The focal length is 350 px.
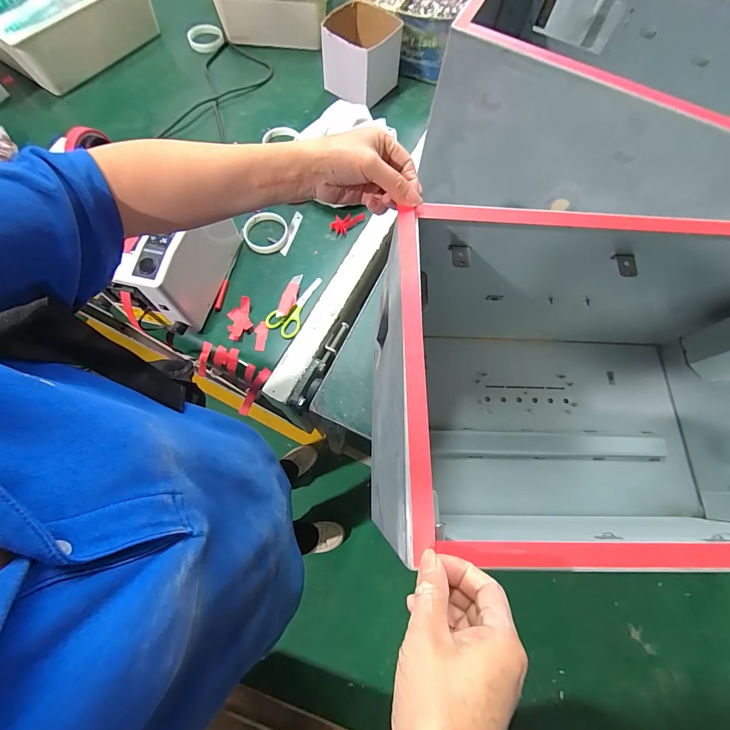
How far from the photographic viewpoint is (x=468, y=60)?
0.448 m

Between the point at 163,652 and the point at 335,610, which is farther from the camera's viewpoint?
the point at 335,610

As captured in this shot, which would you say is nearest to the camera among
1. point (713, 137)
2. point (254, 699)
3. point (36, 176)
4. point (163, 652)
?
point (163, 652)

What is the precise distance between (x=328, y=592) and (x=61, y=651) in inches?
45.59

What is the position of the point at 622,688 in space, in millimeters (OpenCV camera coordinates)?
(800, 1004, 1079)

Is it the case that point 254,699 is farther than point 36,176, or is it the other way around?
point 254,699

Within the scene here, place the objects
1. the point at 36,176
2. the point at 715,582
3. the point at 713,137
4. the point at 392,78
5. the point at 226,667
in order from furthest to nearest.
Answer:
1. the point at 715,582
2. the point at 392,78
3. the point at 713,137
4. the point at 226,667
5. the point at 36,176

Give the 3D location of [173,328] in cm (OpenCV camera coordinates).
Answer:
(-31.0, -6.0, 56.2)

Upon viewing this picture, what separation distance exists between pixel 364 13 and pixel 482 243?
0.763 meters

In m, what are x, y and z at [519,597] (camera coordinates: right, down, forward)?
(0.509, 0.763, 1.143)

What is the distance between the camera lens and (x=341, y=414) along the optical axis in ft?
1.873

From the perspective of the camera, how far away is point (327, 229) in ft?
2.230

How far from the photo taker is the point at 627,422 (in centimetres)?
58.7

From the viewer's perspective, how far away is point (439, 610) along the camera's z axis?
0.193 metres

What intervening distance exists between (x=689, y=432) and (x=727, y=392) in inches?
3.70

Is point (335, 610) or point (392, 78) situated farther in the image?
point (335, 610)

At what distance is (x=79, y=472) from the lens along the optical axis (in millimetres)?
198

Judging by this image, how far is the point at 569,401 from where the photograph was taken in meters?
0.601

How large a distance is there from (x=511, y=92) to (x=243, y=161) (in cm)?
37.1

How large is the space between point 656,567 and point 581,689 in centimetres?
130.4

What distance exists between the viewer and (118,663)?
0.170 m

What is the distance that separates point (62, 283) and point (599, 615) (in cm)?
161.1

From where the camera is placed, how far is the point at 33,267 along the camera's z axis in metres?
0.250
